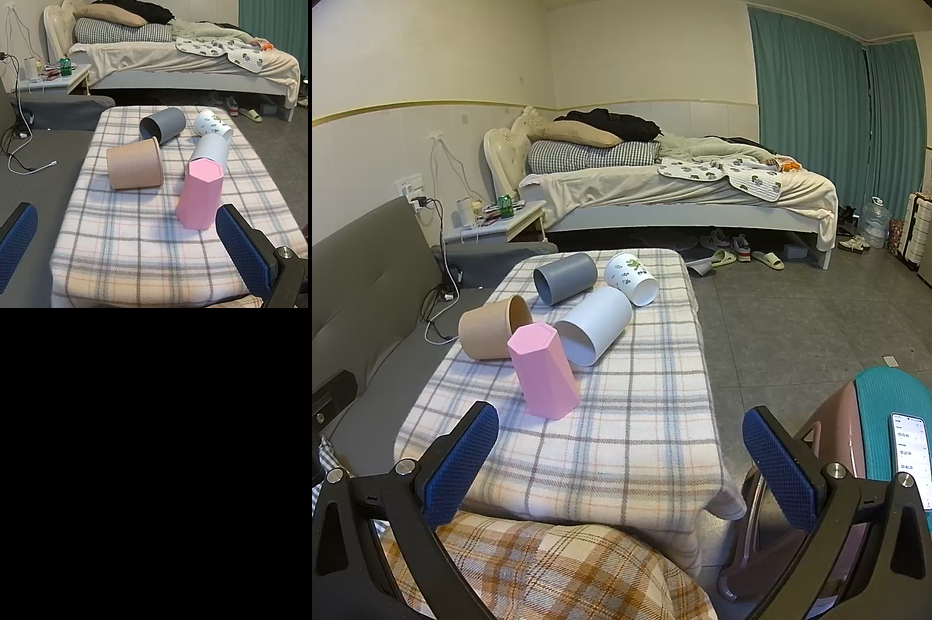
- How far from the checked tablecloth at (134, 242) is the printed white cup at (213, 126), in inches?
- Approx. 12.6 inches
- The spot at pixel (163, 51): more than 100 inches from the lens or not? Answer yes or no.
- No
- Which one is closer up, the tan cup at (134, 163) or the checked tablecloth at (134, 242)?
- The checked tablecloth
